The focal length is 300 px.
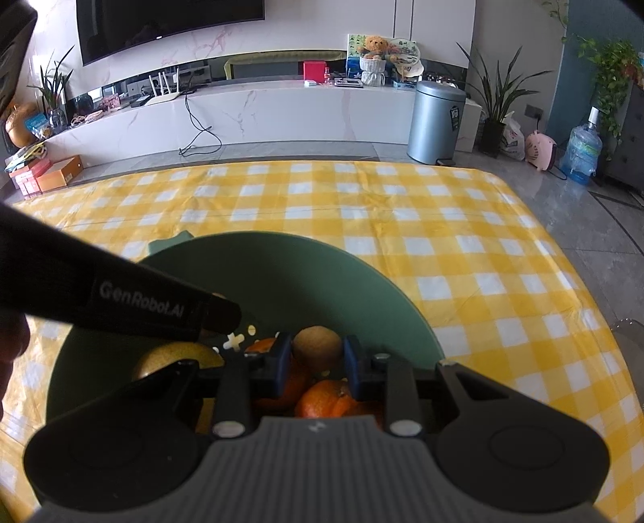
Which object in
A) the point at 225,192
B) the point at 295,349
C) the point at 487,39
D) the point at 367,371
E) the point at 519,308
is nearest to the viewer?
the point at 367,371

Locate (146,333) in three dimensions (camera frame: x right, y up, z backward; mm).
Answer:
(-49, -18, -74)

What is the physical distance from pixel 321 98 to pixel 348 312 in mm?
1492

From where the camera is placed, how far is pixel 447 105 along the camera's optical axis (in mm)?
1136

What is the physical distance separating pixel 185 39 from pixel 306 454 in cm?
197.6

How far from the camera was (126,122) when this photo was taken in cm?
134.1

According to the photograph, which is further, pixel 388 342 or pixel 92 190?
pixel 92 190

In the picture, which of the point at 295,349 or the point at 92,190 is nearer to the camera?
the point at 295,349

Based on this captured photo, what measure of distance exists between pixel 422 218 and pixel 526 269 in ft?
0.449

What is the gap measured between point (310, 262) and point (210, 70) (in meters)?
1.831

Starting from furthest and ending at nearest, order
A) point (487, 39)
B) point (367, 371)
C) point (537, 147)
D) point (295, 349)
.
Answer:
point (537, 147) > point (487, 39) > point (295, 349) > point (367, 371)

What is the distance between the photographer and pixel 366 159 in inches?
54.50

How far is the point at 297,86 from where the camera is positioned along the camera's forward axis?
1356mm

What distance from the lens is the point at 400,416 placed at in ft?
0.204

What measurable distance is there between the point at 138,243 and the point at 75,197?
0.260 metres

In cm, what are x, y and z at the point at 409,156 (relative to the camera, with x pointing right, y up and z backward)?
(46.6, 59.6, -144.0)

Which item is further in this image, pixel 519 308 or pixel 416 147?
pixel 416 147

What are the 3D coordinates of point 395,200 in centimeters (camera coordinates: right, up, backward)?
(9.5, 8.8, -36.2)

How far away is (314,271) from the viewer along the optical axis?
7.25 inches

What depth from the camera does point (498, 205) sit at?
1.209 ft

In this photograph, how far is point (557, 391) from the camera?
177 millimetres

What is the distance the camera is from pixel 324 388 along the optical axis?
15.5 centimetres

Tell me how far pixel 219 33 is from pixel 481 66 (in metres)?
1.579
